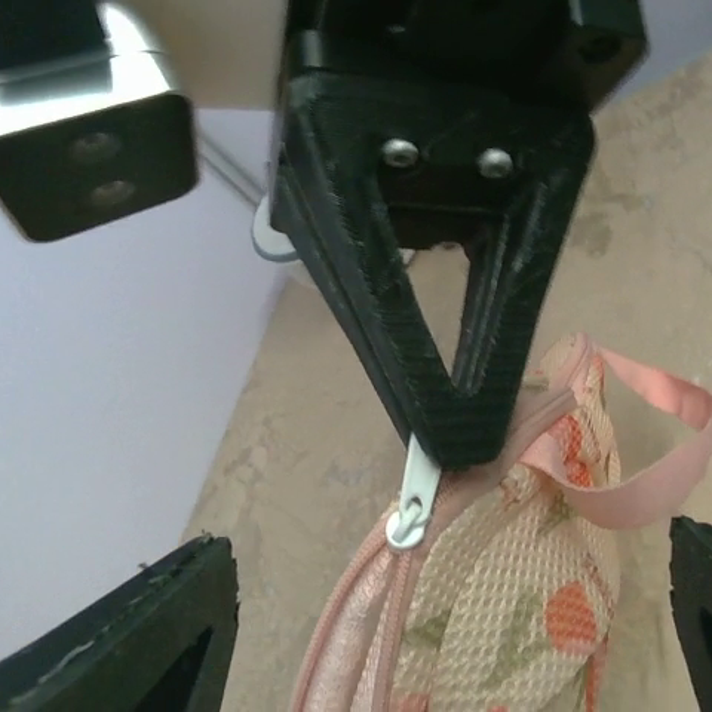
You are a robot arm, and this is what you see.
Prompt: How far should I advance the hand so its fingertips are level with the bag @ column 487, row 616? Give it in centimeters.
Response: 1.9 centimeters

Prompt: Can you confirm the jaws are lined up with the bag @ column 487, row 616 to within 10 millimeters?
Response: no

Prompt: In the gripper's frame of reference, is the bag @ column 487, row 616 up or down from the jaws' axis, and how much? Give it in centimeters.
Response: 3.5 centimeters down

